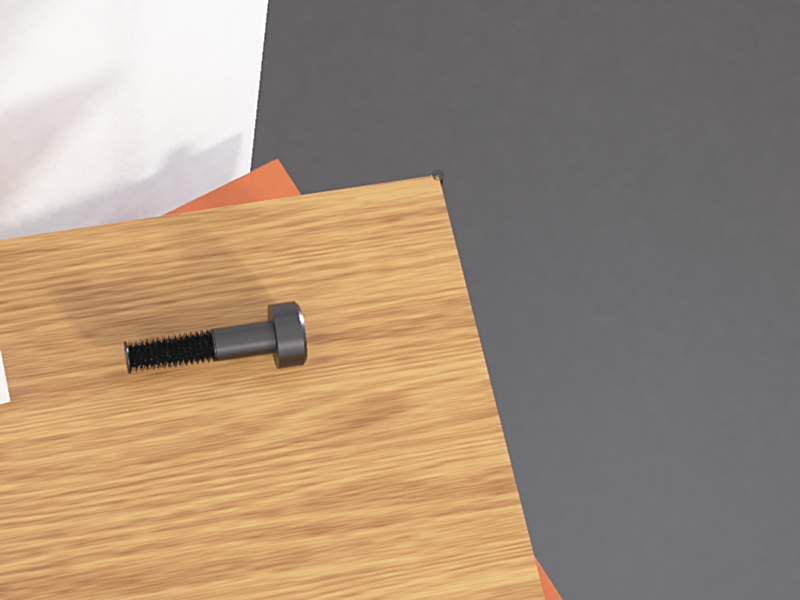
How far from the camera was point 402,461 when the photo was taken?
1.129 meters

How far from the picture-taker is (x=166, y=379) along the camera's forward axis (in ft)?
3.711

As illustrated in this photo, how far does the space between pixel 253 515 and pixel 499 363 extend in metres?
1.453

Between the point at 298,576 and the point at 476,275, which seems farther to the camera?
the point at 476,275

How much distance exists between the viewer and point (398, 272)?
1.175m

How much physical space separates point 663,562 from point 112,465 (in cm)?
146.3

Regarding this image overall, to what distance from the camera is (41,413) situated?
1114 millimetres

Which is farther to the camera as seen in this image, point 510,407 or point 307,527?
point 510,407

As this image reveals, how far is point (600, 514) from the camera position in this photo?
2477 mm

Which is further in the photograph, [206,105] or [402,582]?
[206,105]

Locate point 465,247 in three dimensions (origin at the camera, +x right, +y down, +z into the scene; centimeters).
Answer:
(8.8, -7.0, 260.3)

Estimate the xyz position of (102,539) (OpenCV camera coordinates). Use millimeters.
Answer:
(-167, 134, 1090)

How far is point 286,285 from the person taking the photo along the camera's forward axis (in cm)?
116.3

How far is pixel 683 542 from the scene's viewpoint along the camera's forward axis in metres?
2.476

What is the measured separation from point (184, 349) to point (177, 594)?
5.46 inches

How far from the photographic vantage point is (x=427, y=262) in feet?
3.872

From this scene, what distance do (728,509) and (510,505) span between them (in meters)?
1.429

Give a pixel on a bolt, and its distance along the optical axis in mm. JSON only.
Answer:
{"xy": [229, 343], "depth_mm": 1115}
